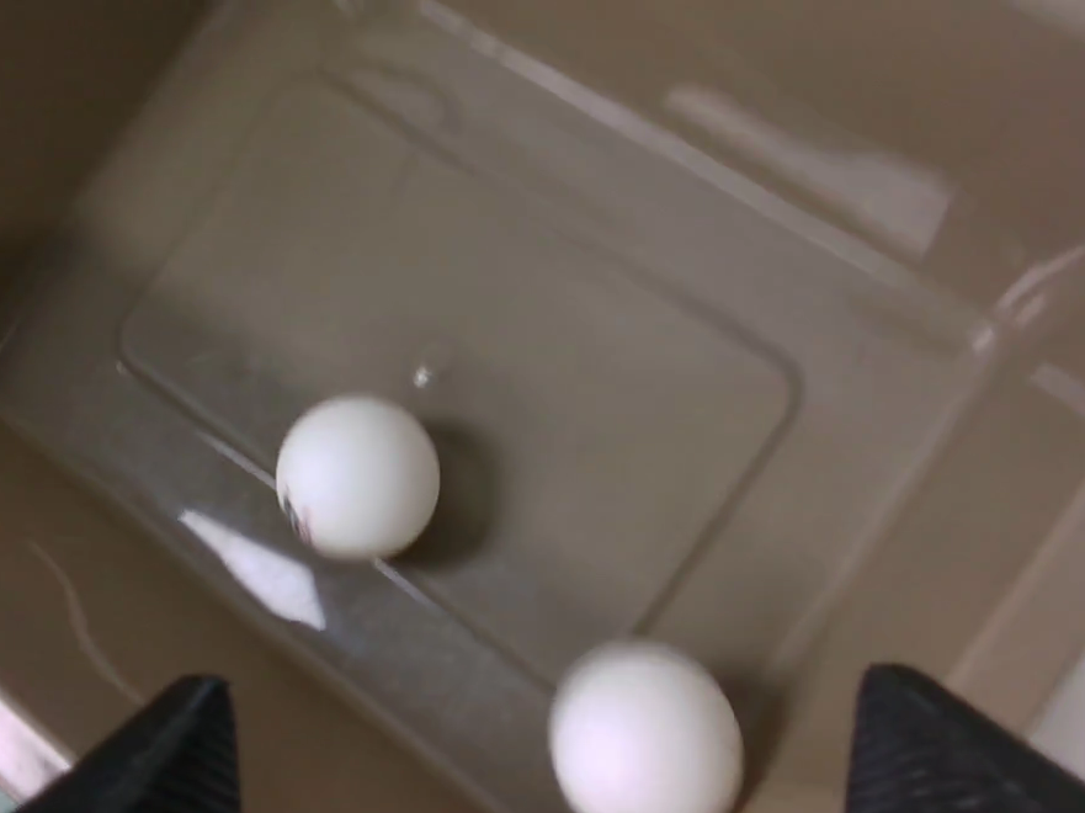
**What would you say the width of the ball at [355, 463] is, in cm?**
4.0

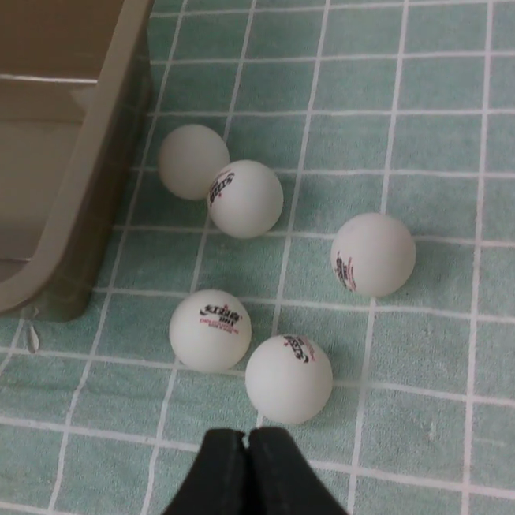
**What would you say the width of the white logo-printed ball at [211, 326] is, in cm?**
4.0

